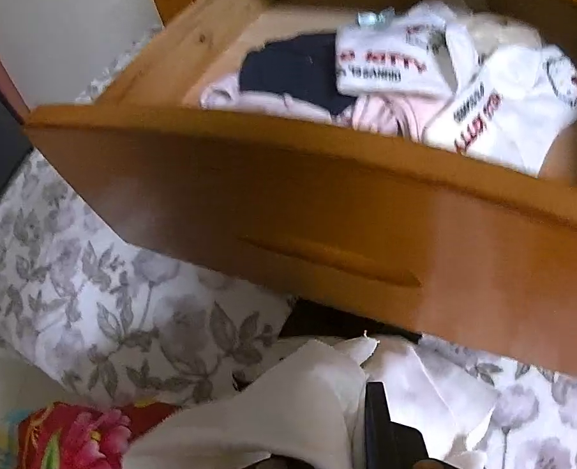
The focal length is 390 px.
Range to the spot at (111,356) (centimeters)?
The camera is 39.4 centimeters from the spot at (111,356).
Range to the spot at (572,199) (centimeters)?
The camera is 10.3 centimeters from the spot at (572,199).
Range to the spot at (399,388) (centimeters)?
The camera is 14.8 centimeters from the spot at (399,388).
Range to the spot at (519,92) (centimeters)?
The camera is 24.3 centimeters from the spot at (519,92).
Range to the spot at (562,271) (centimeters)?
The camera is 11.9 centimeters from the spot at (562,271).
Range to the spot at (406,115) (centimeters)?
The camera is 21.4 centimeters from the spot at (406,115).
